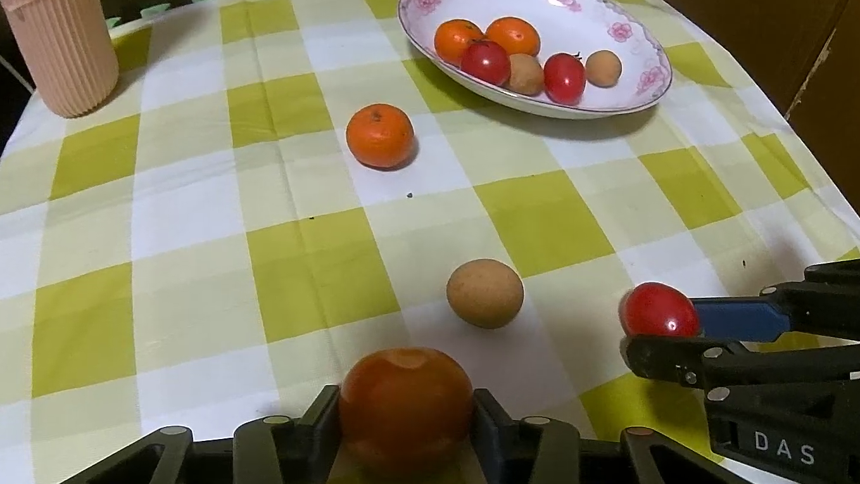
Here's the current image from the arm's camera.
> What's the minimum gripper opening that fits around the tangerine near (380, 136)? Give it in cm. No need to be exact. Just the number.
3
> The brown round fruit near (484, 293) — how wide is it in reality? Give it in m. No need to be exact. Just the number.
0.03
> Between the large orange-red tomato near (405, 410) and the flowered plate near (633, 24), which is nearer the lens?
large orange-red tomato
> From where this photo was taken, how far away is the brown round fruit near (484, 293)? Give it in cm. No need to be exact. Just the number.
18
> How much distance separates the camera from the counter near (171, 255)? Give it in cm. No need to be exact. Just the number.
19
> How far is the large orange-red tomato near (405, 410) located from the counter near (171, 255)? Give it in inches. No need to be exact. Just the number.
5
